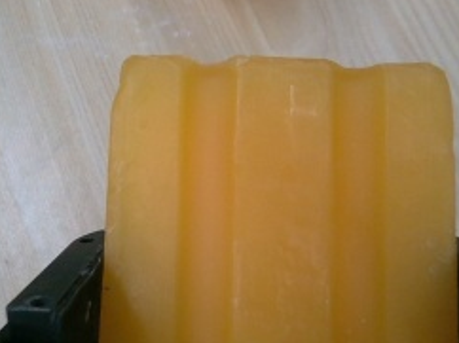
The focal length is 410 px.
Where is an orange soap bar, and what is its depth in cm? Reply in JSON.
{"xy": [274, 251], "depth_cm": 7.7}
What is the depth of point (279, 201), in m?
0.08
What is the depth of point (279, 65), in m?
0.08
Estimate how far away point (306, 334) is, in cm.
7.6
